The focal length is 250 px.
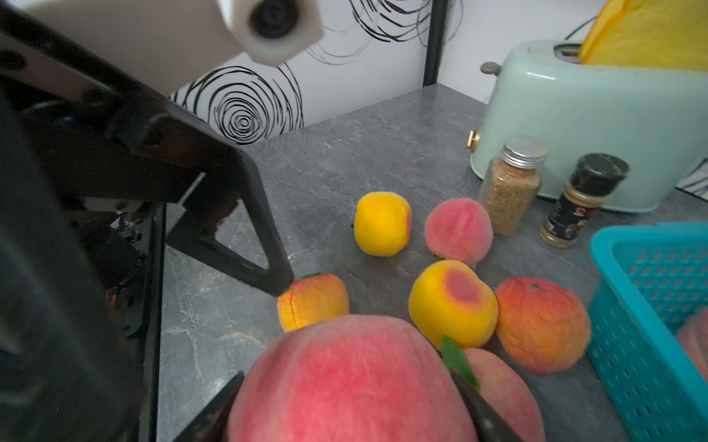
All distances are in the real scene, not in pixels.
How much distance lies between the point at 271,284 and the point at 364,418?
3.76 inches

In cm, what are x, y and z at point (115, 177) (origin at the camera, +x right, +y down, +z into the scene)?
(-9.9, -1.7, 10.5)

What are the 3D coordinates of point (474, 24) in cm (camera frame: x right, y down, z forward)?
(30.8, -44.0, 59.3)

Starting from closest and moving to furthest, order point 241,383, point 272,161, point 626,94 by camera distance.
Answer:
point 241,383 < point 626,94 < point 272,161

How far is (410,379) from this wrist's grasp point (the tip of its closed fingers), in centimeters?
3.9

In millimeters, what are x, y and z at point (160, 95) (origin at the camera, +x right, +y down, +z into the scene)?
(-77, -48, 102)

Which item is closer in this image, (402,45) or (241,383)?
(241,383)

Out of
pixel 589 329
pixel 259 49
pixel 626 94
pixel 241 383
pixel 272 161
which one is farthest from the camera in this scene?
pixel 272 161

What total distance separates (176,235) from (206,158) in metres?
0.05

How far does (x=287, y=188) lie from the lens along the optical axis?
0.44 m

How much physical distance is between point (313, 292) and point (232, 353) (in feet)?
0.40

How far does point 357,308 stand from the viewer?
0.934 ft

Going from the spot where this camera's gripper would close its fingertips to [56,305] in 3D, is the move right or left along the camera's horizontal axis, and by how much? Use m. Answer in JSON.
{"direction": "left", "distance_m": 0.048}

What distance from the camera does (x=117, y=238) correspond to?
323 millimetres

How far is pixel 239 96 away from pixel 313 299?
515 mm

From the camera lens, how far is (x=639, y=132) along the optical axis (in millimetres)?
267

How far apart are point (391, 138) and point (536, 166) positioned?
301 mm

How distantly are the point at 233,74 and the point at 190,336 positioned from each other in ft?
1.61

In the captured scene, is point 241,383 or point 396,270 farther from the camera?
point 396,270

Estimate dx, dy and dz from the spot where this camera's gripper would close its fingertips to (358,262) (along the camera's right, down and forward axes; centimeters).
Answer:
(1.5, 0.2, 23.1)

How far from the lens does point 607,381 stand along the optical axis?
0.21 meters

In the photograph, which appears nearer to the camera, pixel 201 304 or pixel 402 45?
pixel 201 304

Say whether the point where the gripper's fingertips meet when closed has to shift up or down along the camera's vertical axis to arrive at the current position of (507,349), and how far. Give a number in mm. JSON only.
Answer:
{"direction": "down", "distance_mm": 59}

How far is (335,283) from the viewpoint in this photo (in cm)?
24.4

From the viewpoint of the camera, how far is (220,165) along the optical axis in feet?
0.47

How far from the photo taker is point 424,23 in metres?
0.65

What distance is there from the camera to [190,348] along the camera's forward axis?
27.1 cm
